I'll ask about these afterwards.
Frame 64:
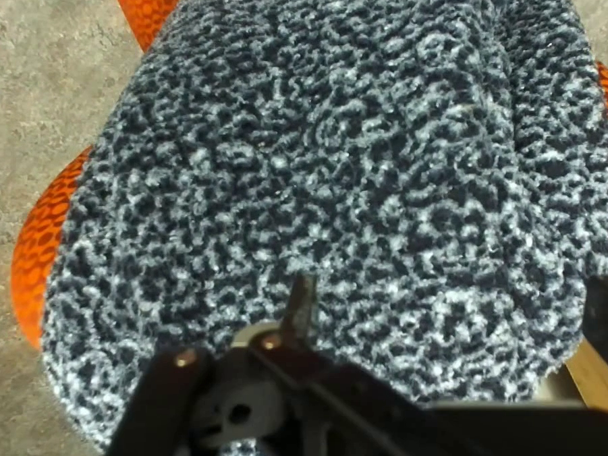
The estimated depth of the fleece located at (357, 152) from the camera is 9.6 inches.
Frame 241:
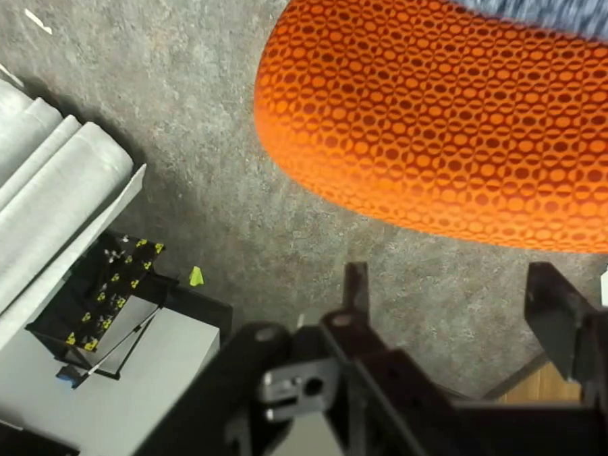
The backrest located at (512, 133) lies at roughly 17.3 inches from the camera.
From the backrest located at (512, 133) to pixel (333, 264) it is 73.1 inches.
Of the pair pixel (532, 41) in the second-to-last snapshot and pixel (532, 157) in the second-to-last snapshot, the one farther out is pixel (532, 41) in the second-to-last snapshot.
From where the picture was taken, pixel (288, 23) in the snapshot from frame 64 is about 11.9 inches away.
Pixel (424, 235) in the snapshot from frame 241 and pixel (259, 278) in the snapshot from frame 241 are 40.8 inches apart.
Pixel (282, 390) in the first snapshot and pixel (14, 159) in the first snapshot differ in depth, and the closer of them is pixel (282, 390) in the first snapshot.
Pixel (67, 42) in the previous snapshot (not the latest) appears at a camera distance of 47.3 inches.
